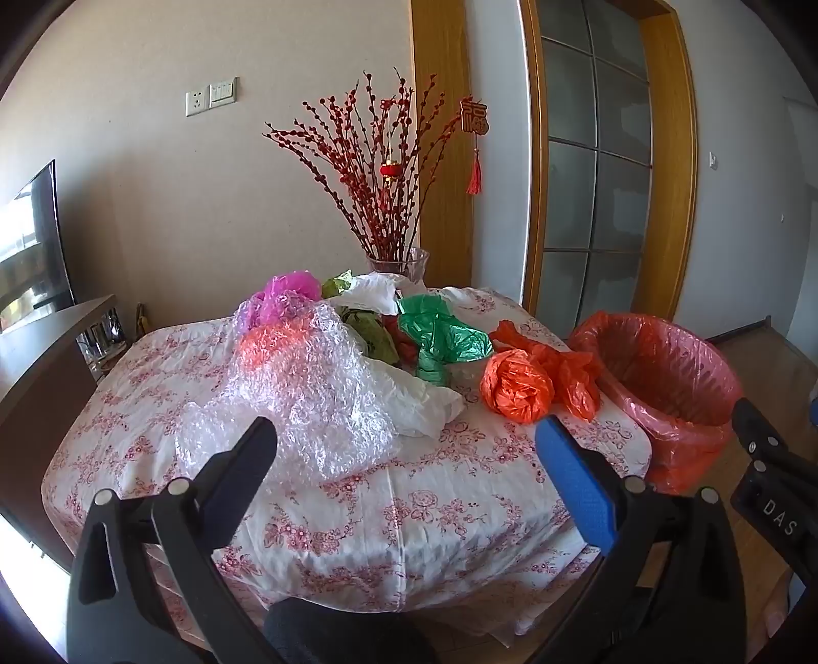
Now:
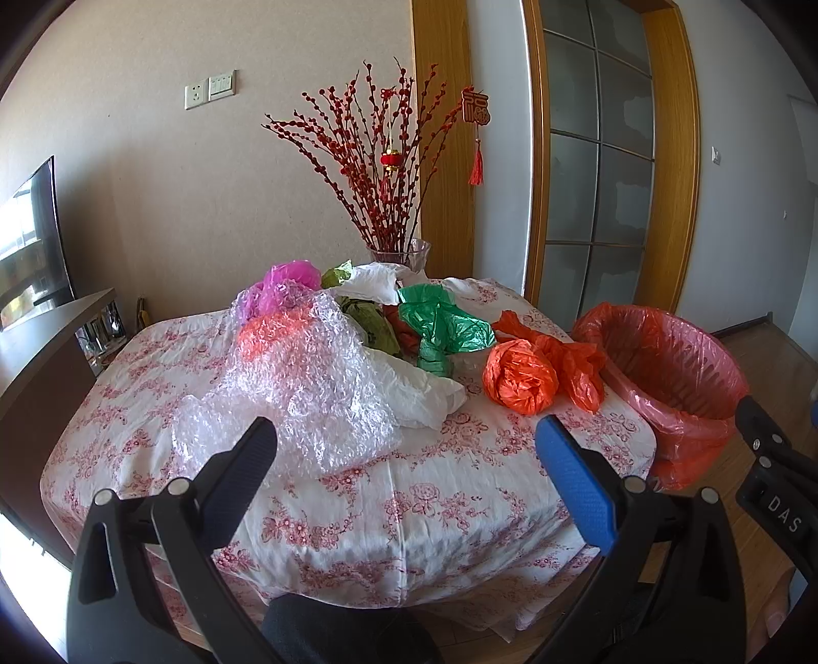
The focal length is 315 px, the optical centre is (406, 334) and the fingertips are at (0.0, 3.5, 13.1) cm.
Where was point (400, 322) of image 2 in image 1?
[399, 332]
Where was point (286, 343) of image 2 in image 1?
[287, 353]
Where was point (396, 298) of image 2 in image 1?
[396, 308]
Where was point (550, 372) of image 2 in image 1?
[546, 381]
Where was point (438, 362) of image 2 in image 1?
[436, 372]
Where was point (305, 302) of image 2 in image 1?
[306, 313]
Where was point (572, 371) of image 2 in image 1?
[568, 380]
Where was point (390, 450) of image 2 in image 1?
[389, 458]
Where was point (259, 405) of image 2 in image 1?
[261, 413]
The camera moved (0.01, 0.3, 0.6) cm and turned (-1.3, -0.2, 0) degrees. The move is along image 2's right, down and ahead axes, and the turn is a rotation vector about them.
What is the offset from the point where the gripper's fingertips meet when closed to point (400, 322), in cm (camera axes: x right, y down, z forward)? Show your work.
Match in image 1: (399, 332)
Lens distortion: small
Without the rotation = (399, 332) rotated by (1.3, 0.2, 0) degrees = (400, 325)
Disparity in y = 325 - 322 = 3 px, too small to triangulate
Depth by eye ≈ 35.7 cm
Right of the camera = (x - centre x) × depth / focal length = (400 - 406) × 35.7 / 315 = -0.7 cm
Down from the camera = (y - centre y) × depth / focal length = (322 - 334) × 35.7 / 315 = -1.4 cm
From the fingertips = (right, down, depth) - fingertips = (-0.7, -1.4, 35.7) - (0.0, 3.5, 13.1) = (-0.7, -4.9, 22.6) cm
Would the fingertips close on that exact spot? no
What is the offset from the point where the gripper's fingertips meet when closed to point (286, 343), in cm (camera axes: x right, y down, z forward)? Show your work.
Match in image 1: (287, 353)
Lens distortion: small
Without the rotation = (287, 353) rotated by (1.3, 0.2, 0) degrees = (288, 346)
Disparity in y = 346 - 343 = 3 px, too small to triangulate
Depth by eye ≈ 25.0 cm
Right of the camera ≈ -10.1 cm
Down from the camera ≈ 0.8 cm
From the fingertips = (right, down, depth) - fingertips = (-10.1, 0.8, 25.0) - (0.0, 3.5, 13.1) = (-10.1, -2.7, 11.9) cm
Would the fingertips close on that exact spot? no
